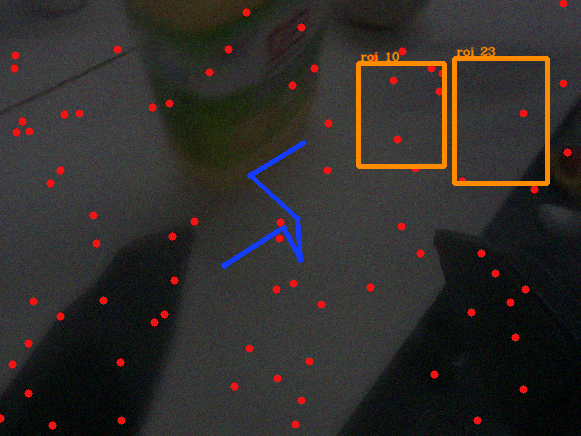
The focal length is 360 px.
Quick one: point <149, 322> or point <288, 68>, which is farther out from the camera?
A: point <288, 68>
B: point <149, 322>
A
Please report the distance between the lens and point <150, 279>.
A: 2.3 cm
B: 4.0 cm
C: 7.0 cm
C
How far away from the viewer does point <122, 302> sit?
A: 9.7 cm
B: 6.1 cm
B
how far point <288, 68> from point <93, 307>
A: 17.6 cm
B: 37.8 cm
A
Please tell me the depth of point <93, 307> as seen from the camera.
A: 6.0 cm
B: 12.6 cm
A
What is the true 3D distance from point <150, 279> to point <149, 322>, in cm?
0.9 cm.
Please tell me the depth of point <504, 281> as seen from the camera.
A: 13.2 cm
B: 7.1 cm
B
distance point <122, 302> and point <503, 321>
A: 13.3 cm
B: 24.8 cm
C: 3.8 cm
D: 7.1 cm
D
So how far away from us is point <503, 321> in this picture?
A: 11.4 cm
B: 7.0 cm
B
